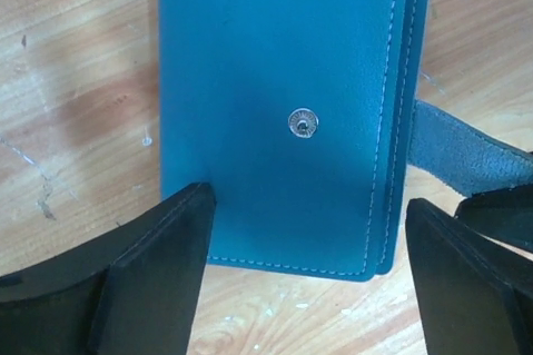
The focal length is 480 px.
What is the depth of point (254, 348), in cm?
19.6
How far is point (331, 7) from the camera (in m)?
0.133
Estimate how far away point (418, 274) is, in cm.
12.9
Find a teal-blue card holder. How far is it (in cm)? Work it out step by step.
Pixel: (294, 8)
Opposite edges: (161, 100), (413, 110)
Span in the image = √((413 - 161)² + (110 - 100)²) = 252 px
Actual span ≈ 7.5 cm
Depth = focal length × actual span / span in the image = 480 × 7.5 / 252 = 14.3 cm
